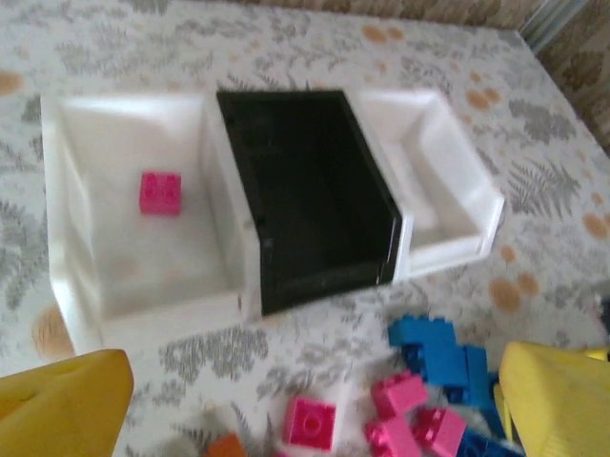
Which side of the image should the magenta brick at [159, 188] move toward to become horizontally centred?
Right.
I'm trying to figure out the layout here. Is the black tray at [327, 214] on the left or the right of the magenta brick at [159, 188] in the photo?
Right.
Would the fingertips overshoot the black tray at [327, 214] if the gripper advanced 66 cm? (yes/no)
Yes.
